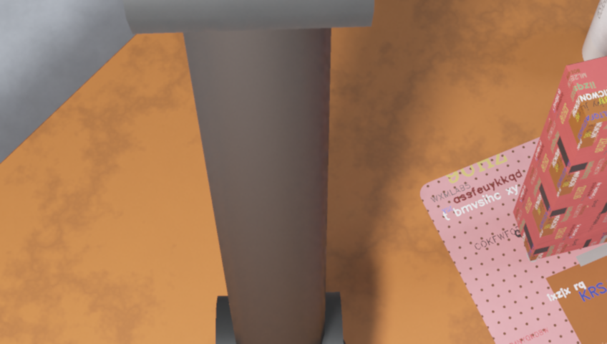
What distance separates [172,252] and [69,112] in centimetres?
18.5

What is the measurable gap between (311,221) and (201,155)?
0.497 m

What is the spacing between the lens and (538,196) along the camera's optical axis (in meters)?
1.144

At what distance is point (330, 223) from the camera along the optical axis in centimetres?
124.3

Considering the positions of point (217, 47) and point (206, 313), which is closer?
point (217, 47)

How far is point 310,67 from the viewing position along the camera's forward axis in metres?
0.624

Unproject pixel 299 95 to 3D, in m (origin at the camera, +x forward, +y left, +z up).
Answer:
(0.637, 0.002, 0.037)

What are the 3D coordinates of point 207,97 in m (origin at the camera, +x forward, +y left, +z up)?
(0.646, 0.048, 0.037)

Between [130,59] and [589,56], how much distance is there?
0.462 m

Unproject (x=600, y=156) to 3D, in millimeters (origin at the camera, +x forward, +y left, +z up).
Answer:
(1028, -236, 12)

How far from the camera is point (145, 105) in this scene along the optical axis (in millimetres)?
1297

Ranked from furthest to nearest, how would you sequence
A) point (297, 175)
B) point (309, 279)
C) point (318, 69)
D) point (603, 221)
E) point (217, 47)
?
point (603, 221) → point (309, 279) → point (297, 175) → point (318, 69) → point (217, 47)

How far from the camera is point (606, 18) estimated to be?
4.027 feet

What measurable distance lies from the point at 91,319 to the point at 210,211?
15.2cm

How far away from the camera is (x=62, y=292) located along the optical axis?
1.216 metres

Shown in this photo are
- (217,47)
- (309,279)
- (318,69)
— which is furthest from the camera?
(309,279)

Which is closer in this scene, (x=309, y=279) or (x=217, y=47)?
(x=217, y=47)

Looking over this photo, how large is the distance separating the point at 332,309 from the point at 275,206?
1.110ft

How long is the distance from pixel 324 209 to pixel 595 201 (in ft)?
1.278

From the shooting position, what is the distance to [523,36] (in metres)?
1.327

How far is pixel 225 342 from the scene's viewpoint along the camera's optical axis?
1.047 metres

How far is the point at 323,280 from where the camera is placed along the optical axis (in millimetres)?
927
